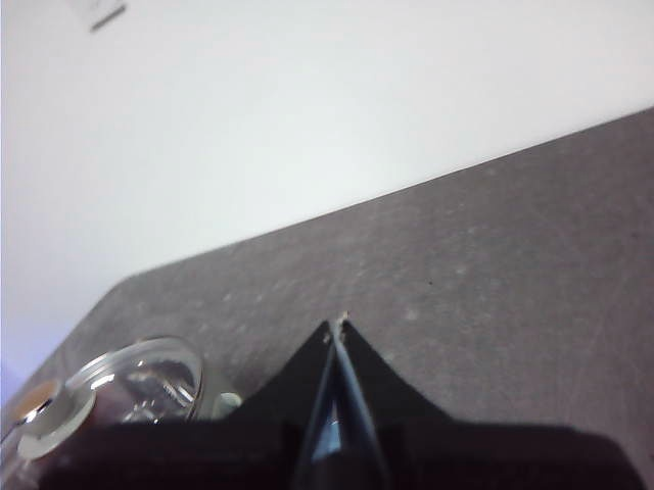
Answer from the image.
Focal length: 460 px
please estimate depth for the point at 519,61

~677 mm.

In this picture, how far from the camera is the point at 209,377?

~404 mm.

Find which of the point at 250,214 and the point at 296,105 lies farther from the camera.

The point at 250,214.

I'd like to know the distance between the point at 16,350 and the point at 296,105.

~1209 mm.

